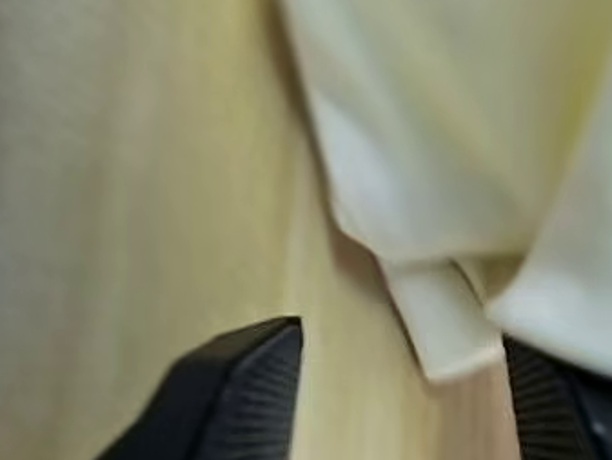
Of the spot at pixel 556,335 and the spot at pixel 320,293, nearest the camera position is the spot at pixel 556,335.
The estimated depth of the spot at pixel 140,424 from the camera is 6 cm.
The camera is separated from the spot at pixel 282,415 by 8 cm.
The camera is separated from the spot at pixel 525,437 by 7 cm.
